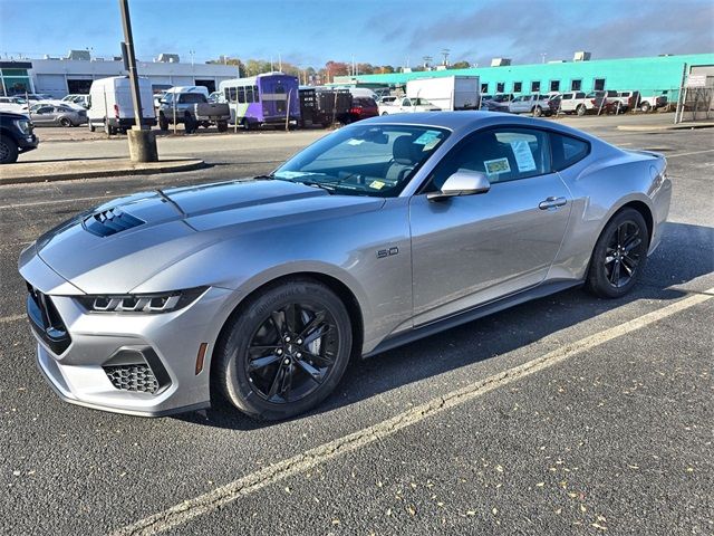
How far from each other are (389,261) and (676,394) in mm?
1757

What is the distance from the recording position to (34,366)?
344 cm

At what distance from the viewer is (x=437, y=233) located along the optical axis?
3.23 meters

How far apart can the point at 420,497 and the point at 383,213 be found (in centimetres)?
144

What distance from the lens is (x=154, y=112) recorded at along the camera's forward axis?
1106 inches

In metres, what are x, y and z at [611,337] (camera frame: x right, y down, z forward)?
(1.73, 0.47, 3.85)

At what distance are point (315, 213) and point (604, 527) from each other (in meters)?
1.89

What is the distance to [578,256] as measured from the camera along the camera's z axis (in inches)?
164

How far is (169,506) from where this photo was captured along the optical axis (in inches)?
90.2

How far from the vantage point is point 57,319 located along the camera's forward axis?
260 cm

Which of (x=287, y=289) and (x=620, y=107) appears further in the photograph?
(x=620, y=107)

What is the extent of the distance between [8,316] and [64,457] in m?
2.15

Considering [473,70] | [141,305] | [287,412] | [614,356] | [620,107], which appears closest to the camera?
[141,305]

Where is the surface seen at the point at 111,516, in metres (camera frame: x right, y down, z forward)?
(-0.97, 0.98, 2.23)

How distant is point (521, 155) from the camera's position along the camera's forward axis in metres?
3.89

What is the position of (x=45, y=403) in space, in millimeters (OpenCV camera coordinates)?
(-1674, 728, 3037)

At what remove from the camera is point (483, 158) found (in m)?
3.66

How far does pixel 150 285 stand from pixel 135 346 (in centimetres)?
27

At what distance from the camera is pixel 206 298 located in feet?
8.19

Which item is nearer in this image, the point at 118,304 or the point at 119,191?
the point at 118,304

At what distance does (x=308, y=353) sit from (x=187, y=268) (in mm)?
776

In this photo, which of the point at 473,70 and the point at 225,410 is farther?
the point at 473,70

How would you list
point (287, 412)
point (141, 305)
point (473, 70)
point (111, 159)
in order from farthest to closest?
1. point (473, 70)
2. point (111, 159)
3. point (287, 412)
4. point (141, 305)
